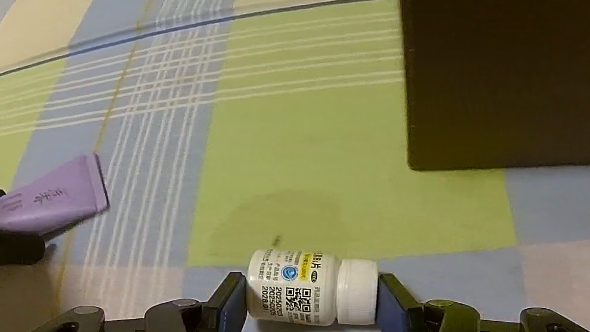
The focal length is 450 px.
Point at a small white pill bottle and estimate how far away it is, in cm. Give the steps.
Position in the image: (300, 287)
Edge pixels: (309, 324), (314, 252)
Size in pixels = √((314 − 309)² + (324 − 252)²) = 72 px
Physical size ≈ 2.4 cm
Depth = focal length × physical size / size in pixels = 450 × 2.4 / 72 = 15.0 cm
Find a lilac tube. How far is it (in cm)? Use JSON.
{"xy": [68, 196], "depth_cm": 22.1}
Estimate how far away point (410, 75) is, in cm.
14.7
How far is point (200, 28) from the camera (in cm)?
28.7
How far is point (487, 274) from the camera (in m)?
0.170
